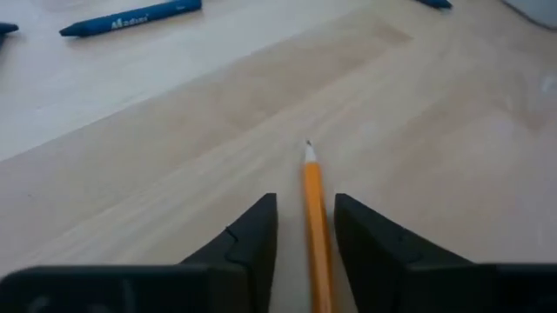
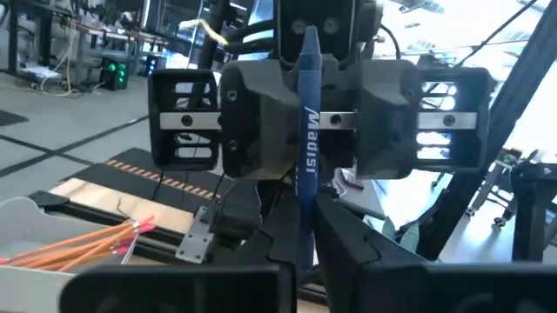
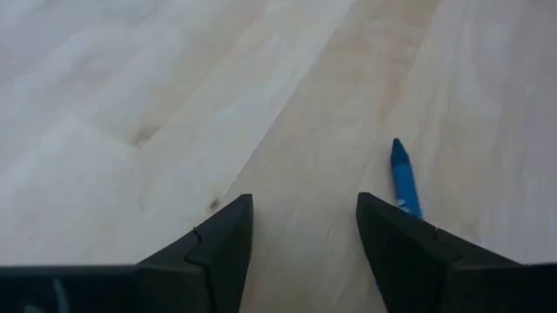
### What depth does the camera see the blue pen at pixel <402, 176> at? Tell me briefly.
Depth: 4.4 inches.

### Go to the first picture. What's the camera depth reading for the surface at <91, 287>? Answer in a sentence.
The surface at <91, 287> sits about 1.4 inches away.

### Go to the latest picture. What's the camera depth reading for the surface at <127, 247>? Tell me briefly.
Approximately 4.1 inches.

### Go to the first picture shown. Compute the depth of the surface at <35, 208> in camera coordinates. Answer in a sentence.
The surface at <35, 208> sits about 3.4 inches away.

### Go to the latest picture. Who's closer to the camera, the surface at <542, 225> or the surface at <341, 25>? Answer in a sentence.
I'd say the surface at <542, 225>.

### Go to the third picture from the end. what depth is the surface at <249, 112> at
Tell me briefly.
About 4.6 inches from the camera.

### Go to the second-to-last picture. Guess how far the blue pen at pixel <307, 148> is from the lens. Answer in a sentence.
The blue pen at pixel <307, 148> sits about 3.8 inches away.

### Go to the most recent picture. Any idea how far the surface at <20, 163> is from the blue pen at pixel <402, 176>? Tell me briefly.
Estimated: 6.3 inches.

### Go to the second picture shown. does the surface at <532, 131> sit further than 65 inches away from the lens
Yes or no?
Yes.

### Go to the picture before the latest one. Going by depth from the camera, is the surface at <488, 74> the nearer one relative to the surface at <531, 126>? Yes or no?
Yes.

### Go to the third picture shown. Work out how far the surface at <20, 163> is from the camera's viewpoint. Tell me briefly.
Maybe 4.7 inches.

